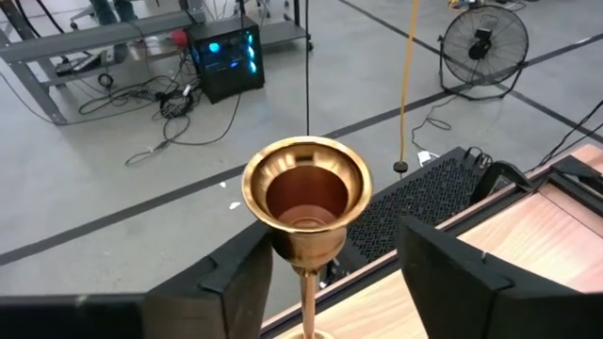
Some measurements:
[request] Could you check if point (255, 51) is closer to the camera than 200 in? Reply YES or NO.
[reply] YES
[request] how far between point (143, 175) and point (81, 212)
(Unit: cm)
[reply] Somewhere around 37.3 cm.
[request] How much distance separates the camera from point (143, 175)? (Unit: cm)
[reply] 186.2 cm.
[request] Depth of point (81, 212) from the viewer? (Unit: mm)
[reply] I'd say 1676 mm.
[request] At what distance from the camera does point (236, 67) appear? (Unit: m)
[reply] 2.330 m.
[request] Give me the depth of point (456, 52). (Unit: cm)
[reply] It's 228.2 cm away.
